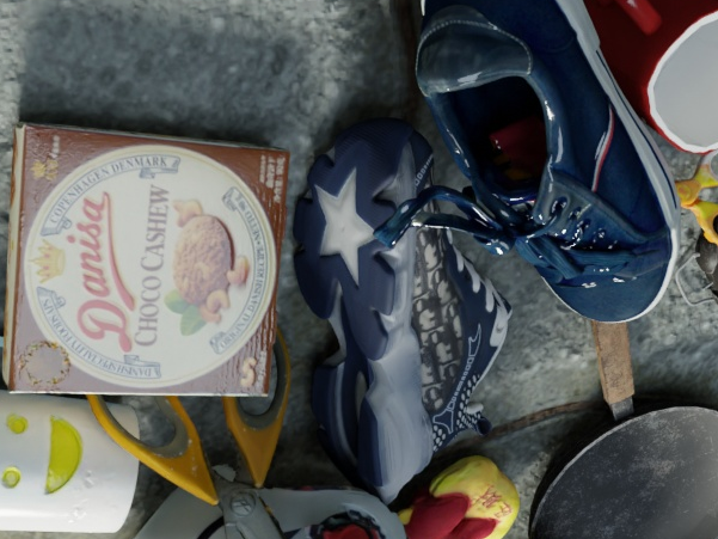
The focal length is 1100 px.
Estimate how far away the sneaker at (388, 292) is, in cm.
70.2
